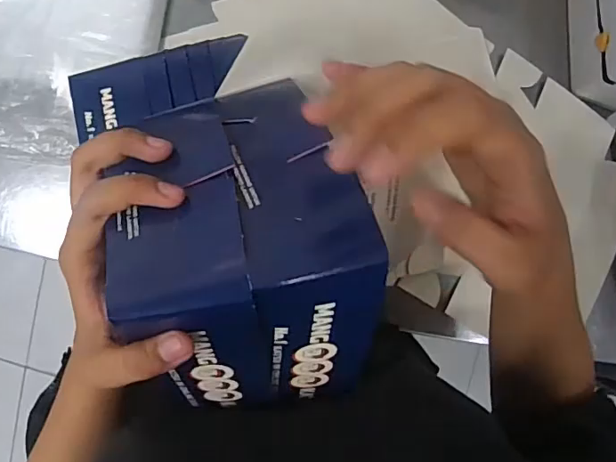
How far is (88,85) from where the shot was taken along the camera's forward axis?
40.5cm

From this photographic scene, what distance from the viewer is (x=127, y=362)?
0.22 metres

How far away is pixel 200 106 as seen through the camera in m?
0.26

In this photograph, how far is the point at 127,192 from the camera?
0.22 meters

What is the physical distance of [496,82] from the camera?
0.55 meters

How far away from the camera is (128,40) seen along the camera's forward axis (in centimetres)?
50.7

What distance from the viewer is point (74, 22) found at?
0.50m

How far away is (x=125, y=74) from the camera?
15.86 inches

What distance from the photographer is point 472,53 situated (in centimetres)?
53.3
